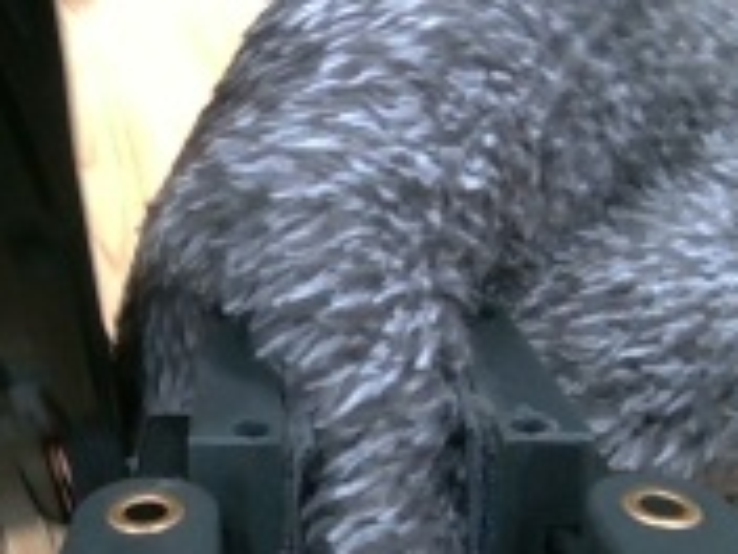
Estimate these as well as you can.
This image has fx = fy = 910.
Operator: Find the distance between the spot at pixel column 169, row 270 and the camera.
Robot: Close to 90 mm.
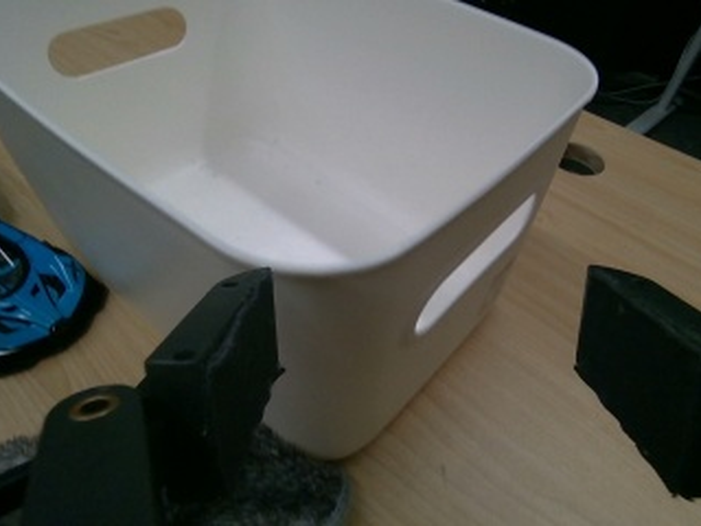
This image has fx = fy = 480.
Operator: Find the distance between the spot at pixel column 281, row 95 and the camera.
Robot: Close to 361 mm.
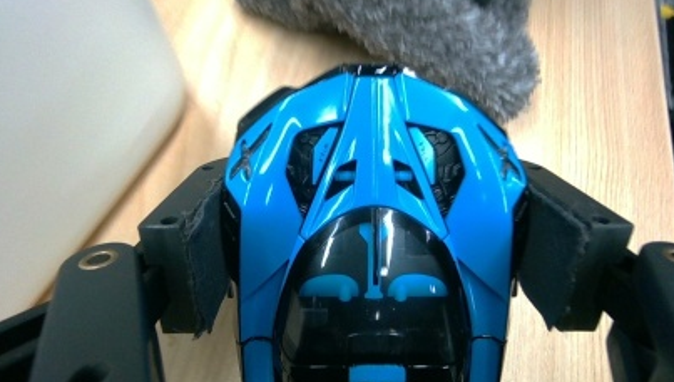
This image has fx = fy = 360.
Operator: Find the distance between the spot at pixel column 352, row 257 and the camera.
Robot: Close to 76 mm.
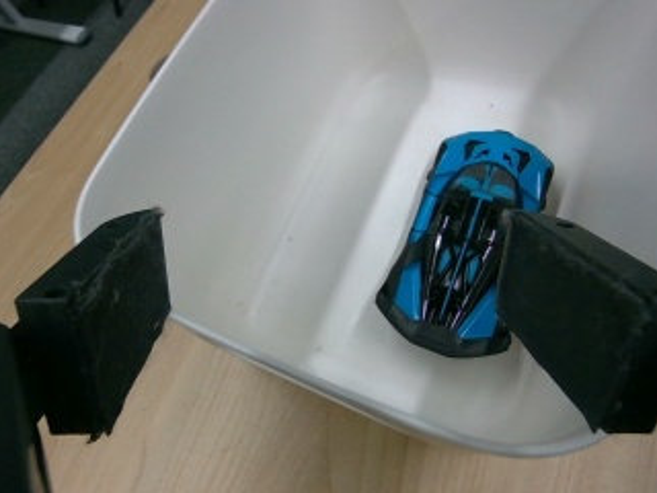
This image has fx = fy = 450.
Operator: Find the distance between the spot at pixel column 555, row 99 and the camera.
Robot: Close to 308 mm.
